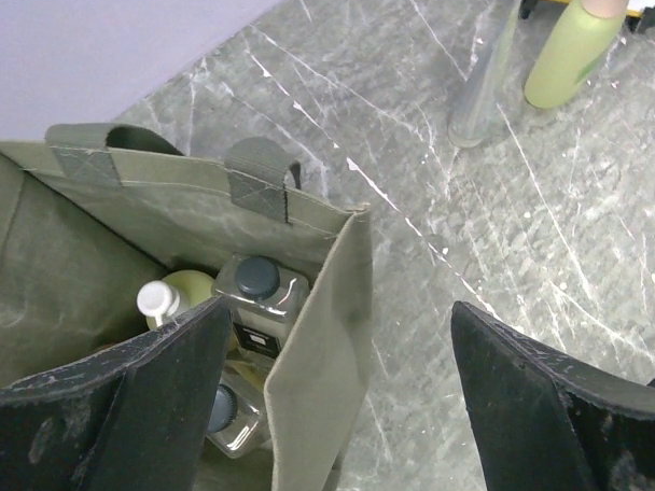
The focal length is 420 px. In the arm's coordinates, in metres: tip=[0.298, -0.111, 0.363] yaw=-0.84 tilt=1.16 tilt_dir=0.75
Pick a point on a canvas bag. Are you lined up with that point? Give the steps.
Canvas bag: pixel (320, 349)
Where the gripper would land if it went straight down: (366, 355)
Gap right in the picture ≈ -0.022 m
Gap up in the picture ≈ -0.008 m
Picture right, in the arm's axes = (cos(yaw), sin(yaw)) = (cos(-0.84), sin(-0.84)) = (0.667, -0.745)
Picture up, in the arm's axes = (-sin(yaw), cos(yaw)) = (0.745, 0.667)
Move = gap right * picture right + gap up * picture up = -0.022 * (0.667, -0.745) + (-0.008) * (0.745, 0.667) = (-0.021, 0.011) m
Goal = tip + move = (0.298, -0.111) + (-0.021, 0.011) = (0.277, -0.100) m
Distance to move = sqrt((-0.021)^2 + 0.011^2) = 0.024 m
Lined up (within 0.02 m)? 0.024 >= 0.02, so no
